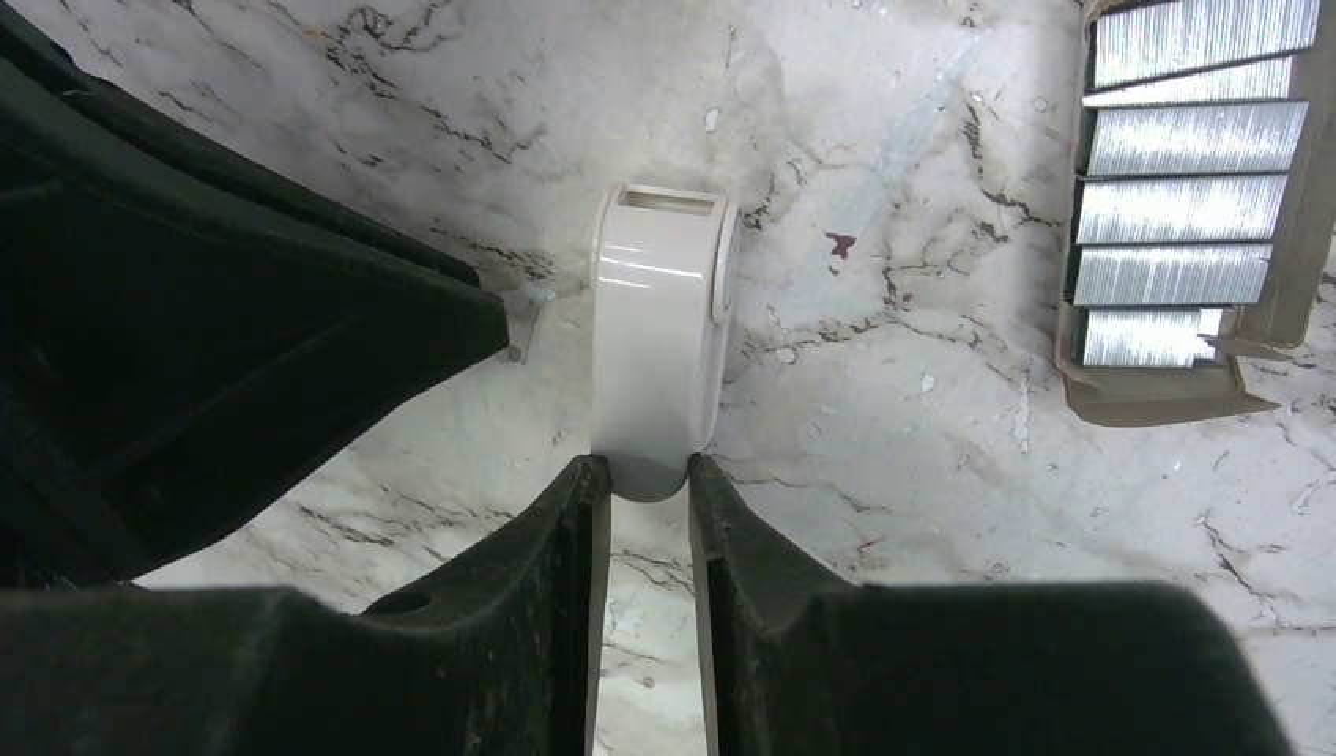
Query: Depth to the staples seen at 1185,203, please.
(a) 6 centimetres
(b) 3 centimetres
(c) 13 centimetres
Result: c
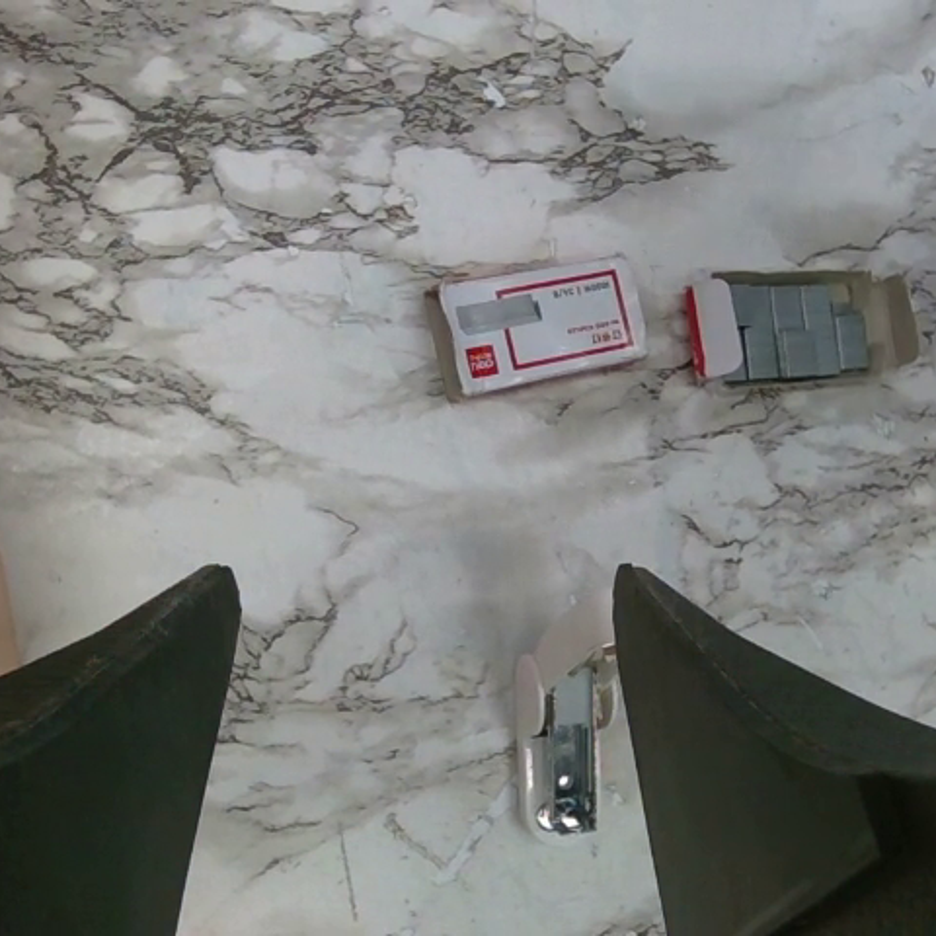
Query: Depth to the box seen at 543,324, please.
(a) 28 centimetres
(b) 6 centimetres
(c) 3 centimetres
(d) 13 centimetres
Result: a
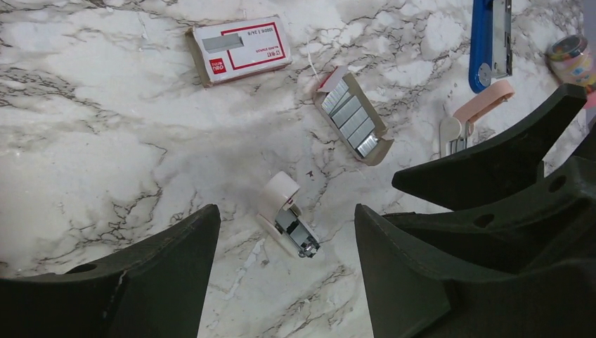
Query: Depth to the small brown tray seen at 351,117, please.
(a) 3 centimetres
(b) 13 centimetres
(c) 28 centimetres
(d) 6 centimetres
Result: c
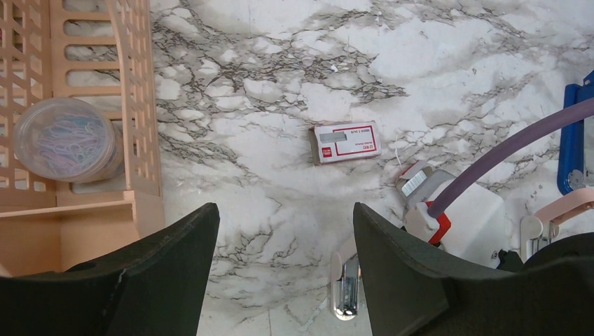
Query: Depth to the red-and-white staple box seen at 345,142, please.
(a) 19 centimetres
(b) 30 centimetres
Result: b
